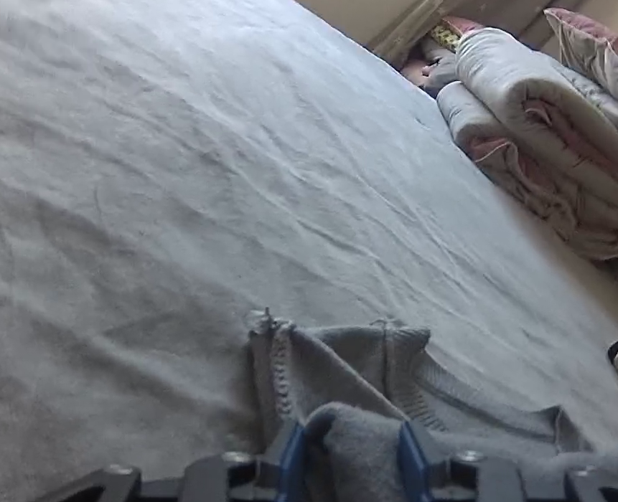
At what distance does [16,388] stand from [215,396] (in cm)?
7.0

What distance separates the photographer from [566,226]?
106.2 cm

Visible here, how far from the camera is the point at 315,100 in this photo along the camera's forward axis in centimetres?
58.5

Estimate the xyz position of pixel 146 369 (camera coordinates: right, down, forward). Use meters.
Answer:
(-0.053, 0.037, 0.166)

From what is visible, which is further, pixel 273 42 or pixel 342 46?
pixel 342 46

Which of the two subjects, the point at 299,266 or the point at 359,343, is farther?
the point at 299,266

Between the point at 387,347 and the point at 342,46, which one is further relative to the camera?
the point at 342,46

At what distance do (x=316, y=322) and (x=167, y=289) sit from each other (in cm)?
7.7

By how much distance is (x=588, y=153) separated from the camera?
3.306 feet

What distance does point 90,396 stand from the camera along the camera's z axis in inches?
5.65

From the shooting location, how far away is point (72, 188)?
0.687 feet

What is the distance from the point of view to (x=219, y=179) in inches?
11.81

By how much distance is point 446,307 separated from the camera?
37.9 cm

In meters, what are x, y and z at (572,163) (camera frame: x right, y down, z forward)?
(0.542, -0.193, 1.017)

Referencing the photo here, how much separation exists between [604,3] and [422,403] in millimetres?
2486

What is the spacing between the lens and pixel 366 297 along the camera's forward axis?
0.30 meters

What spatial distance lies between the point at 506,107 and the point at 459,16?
1.40 meters

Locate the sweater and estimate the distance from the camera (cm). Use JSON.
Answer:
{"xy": [357, 490], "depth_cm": 13.3}
